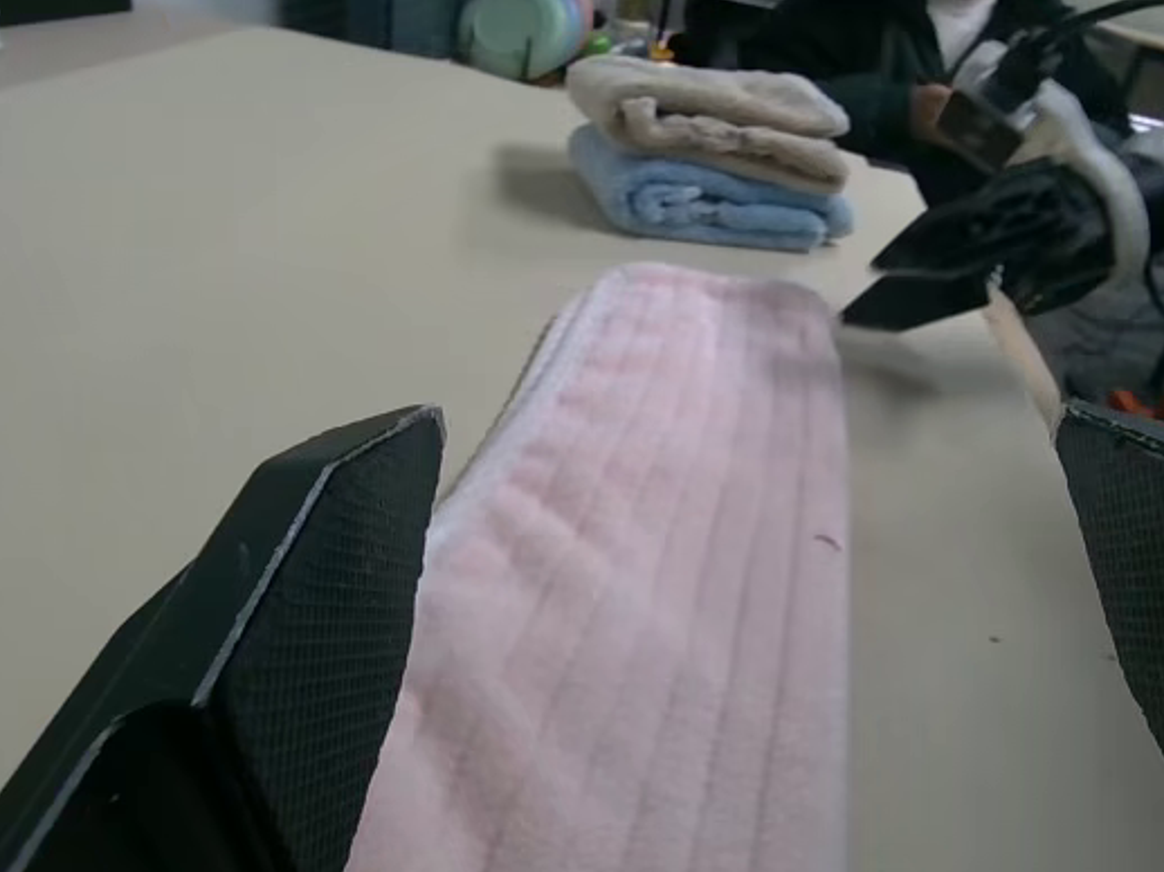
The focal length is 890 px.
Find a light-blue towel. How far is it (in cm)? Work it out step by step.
Position in the image: (652, 196)
Edge pixels: (578, 170), (827, 240)
Apparent size = √((827 - 578)² + (240 - 170)²) = 259 px
Physical size ≈ 15.8 cm
Distance from the camera = focal length × physical size / apparent size = 890 × 15.8 / 259 = 54.3 cm
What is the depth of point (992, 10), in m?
1.310
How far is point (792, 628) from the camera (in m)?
0.247
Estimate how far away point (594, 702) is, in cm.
21.0
